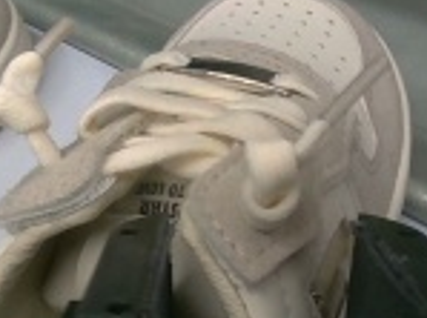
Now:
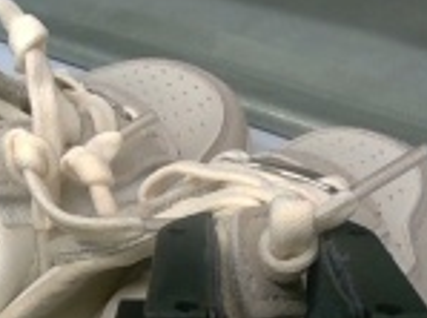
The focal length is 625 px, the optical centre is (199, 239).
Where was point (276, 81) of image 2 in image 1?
[124, 5]
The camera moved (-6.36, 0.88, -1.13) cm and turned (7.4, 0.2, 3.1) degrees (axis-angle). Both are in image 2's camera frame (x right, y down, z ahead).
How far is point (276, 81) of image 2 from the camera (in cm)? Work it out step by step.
Same point in image 1: (124, 5)
Lens distortion: small
Corrected for the turn = (124, 5) rotated by (-7.4, -0.2, -3.1) degrees = (115, 97)
Parallax in x = 115 - 276 = -161 px
Pixels from centre = 115 - 199 = -84 px
Depth = (focal length * move right - pixels from centre * move ahead) / parallax = (625 * (-6.36) - (-84) * (-1.13)) / (-161) = (-3975 - 94.92) / (-161) = -4069.92 / (-161) = 25.3 cm
